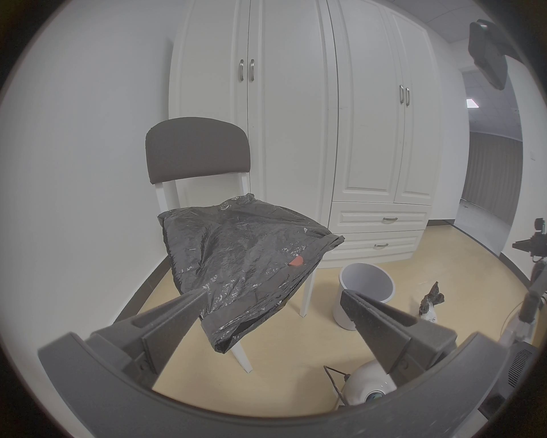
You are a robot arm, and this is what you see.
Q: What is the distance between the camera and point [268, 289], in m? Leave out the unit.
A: 0.222
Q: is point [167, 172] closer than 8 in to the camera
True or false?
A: False.
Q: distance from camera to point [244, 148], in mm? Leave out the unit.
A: 560
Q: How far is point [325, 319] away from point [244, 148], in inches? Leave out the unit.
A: 32.3
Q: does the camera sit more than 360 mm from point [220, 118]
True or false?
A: True.
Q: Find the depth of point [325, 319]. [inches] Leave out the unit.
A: 22.4
